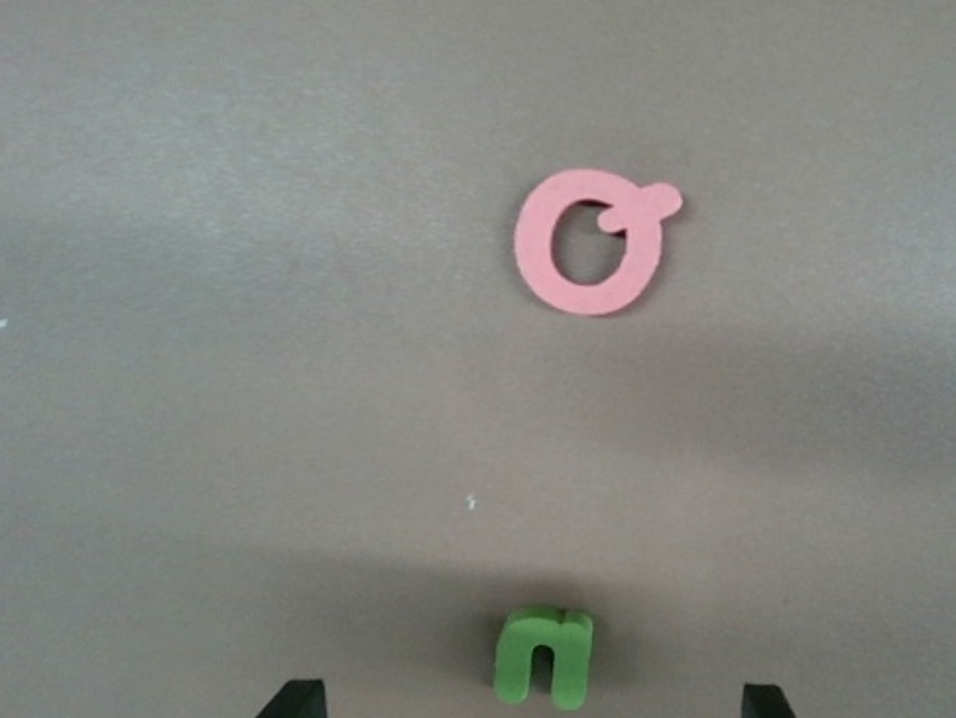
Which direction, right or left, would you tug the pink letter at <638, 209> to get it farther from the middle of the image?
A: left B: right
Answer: B
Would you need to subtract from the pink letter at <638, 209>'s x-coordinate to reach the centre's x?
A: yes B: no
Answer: A
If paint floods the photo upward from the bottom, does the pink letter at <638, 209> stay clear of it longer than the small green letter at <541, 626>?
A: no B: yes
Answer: B
